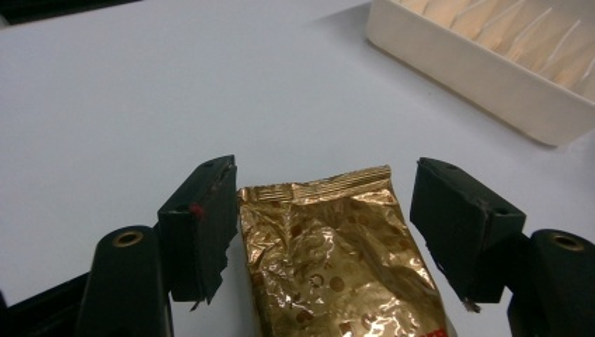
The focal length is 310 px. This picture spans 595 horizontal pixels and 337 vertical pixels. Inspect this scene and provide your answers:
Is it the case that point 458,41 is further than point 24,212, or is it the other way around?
point 458,41

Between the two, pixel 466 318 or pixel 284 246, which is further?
pixel 466 318

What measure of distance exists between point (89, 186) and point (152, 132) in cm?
5.0

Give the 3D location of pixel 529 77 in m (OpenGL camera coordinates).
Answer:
(0.178, 0.070, -0.232)

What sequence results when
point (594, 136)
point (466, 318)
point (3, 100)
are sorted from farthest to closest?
point (594, 136)
point (3, 100)
point (466, 318)

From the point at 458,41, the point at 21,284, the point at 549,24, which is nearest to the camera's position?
the point at 21,284

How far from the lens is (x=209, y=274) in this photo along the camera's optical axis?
7.6 centimetres

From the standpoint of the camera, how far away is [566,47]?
0.300 m

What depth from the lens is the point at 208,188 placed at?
79 mm

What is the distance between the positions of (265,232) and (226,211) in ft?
0.175

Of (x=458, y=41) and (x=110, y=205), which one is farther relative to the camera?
(x=458, y=41)

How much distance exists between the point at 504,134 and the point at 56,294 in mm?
309

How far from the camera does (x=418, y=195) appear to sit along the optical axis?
0.098m

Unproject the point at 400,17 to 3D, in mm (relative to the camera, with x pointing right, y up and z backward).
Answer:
(94, 138, -276)

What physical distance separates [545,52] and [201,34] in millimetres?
349

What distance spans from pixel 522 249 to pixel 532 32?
0.346 meters

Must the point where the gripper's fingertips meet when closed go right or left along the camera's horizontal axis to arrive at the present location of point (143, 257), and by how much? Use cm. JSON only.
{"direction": "left", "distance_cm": 4.0}

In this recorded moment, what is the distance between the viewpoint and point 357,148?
0.725 feet

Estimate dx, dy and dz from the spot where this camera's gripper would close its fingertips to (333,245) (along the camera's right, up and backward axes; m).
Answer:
(0.007, -0.027, -0.025)

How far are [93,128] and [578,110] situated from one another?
34.0 cm

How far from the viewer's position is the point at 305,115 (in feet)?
0.767

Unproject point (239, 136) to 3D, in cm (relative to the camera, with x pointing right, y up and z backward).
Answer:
(-4.0, 2.2, -20.8)

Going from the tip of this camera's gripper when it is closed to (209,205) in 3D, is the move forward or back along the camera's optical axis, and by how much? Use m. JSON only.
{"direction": "back", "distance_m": 0.038}

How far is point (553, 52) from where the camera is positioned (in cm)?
29.9

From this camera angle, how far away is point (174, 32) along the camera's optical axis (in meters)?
0.276

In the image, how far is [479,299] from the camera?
75mm

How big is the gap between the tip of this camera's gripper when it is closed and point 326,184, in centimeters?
4.9
